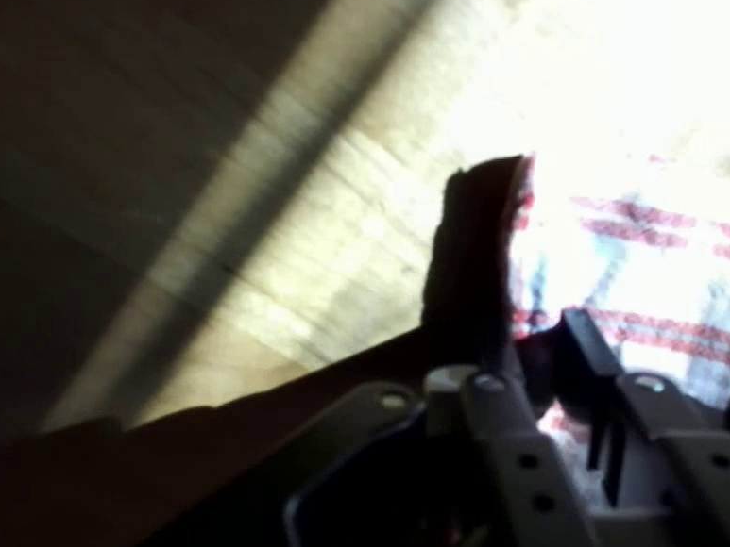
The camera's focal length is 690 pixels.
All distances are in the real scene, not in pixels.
Between the point at (685,26) and the point at (464,251), the distance is three inches.
The camera sees the point at (558,186) at a depth of six inches.
The vector from the point at (558,186) to the point at (247,61) has a length of three inches.
The vector from the point at (414,93) to the point at (660,211) has a length of three inches.
From where the picture was taken, the point at (429,177) is about six inches away.
